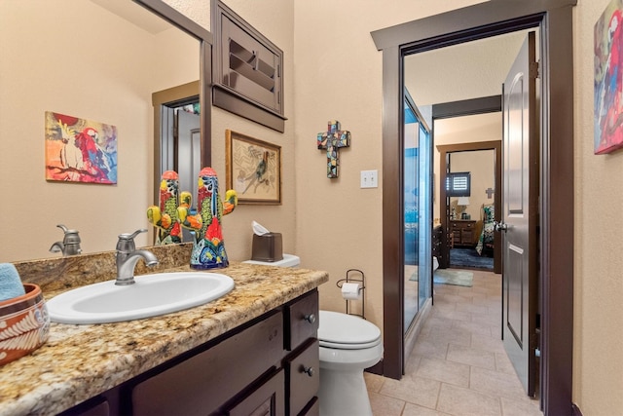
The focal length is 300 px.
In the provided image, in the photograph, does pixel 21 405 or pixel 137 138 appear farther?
pixel 137 138

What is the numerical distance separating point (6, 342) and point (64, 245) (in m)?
0.54

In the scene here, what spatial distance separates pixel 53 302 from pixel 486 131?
19.8 ft

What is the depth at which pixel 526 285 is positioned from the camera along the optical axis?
1.72 meters

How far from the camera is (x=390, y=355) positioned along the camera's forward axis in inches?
71.8

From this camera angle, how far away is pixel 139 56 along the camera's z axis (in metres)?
1.11

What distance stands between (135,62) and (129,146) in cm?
31

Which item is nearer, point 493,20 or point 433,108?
point 493,20

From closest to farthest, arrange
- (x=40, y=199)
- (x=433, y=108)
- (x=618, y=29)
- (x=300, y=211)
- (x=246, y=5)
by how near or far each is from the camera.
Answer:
(x=40, y=199), (x=618, y=29), (x=246, y=5), (x=300, y=211), (x=433, y=108)

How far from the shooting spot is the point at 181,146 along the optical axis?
1.29 m

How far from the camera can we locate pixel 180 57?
129 cm

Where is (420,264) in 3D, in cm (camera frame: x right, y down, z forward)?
(102, 53, 283)

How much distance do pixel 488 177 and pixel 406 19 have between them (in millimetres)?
6422

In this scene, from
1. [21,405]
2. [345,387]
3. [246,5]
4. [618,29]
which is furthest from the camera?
[246,5]

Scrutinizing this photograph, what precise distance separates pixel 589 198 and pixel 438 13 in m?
1.26

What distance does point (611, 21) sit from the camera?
3.53ft

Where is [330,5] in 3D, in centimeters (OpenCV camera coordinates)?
(13, -135, 200)

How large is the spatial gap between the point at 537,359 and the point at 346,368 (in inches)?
45.1

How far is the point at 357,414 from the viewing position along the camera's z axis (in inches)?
55.2

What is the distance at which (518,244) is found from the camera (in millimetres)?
1867

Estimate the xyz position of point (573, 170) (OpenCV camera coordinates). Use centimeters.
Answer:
(127, -18, 146)

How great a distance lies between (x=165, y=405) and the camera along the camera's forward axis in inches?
21.5
